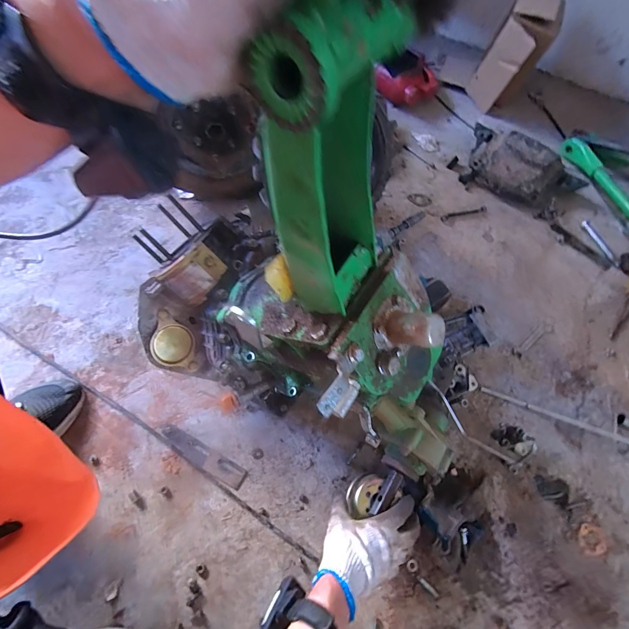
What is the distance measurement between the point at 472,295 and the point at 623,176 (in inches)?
24.81

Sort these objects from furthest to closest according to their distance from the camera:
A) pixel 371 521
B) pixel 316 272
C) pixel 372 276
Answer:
pixel 371 521 → pixel 372 276 → pixel 316 272

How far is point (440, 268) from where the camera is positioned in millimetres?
871

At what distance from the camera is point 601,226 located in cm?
96.4

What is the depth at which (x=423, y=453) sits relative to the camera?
0.538 m

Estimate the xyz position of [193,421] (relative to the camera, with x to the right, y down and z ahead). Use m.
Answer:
(-0.241, 0.212, 0.663)

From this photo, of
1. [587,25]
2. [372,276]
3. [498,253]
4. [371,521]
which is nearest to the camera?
[372,276]

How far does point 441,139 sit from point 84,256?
3.517ft

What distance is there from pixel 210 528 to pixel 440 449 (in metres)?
0.426

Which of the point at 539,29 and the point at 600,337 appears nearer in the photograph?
the point at 600,337

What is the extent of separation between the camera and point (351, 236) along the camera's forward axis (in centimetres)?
32.5

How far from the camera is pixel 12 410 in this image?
13.25 inches

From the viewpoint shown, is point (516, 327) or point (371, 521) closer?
point (371, 521)

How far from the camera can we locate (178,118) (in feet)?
2.345

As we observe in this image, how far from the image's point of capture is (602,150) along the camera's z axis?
101.2 cm

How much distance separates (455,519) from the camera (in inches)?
23.41

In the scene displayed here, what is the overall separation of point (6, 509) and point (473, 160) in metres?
1.232

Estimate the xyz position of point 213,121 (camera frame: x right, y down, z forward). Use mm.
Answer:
(-221, -421, 728)

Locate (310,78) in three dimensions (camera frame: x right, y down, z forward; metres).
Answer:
(-0.002, -0.104, 0.148)

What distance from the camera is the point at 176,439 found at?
646 mm

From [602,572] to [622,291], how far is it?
65.3cm

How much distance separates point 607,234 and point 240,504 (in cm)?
118.1

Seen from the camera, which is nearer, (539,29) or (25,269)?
(25,269)
